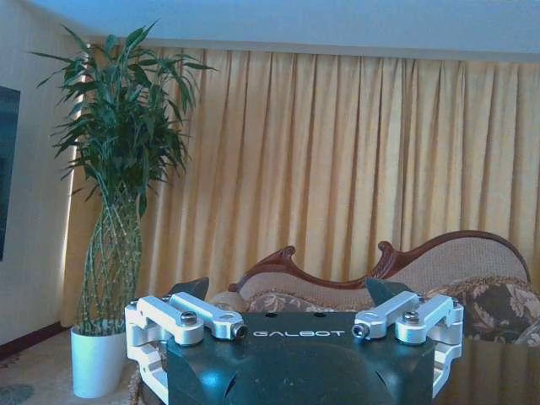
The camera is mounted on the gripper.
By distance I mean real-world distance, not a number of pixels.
How far from the spot at pixel (180, 175) is the spot at pixel (50, 256)? 1.15 m.
Give the 3D distance separating the spot at pixel (357, 22) and the spot at pixel (377, 197). 1.18 m.
Which of the spot at pixel (357, 22) and the spot at pixel (377, 197) is the camera farther from? The spot at pixel (377, 197).
Report the depth value at the spot at pixel (187, 158). 2.45 m.
